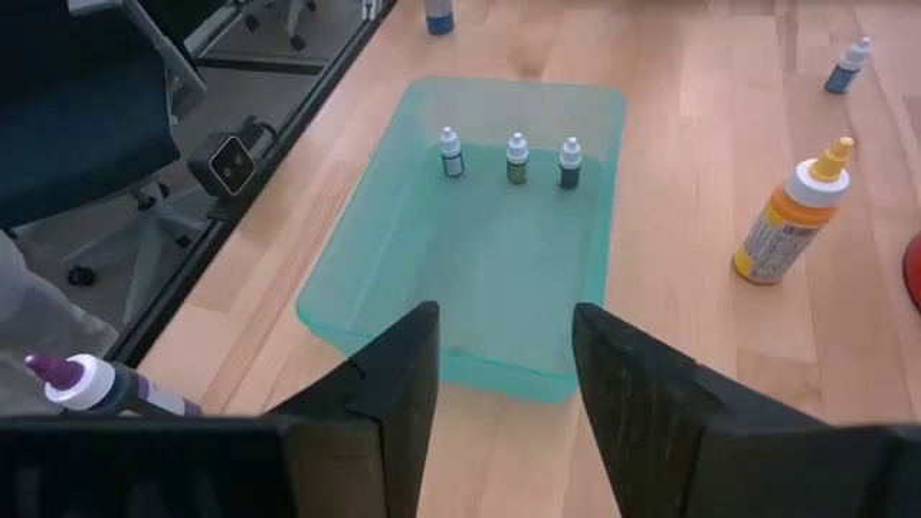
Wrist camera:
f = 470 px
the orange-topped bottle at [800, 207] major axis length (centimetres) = 11
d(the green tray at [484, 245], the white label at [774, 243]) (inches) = 8
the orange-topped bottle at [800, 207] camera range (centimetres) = 27
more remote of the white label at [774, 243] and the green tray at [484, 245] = green tray
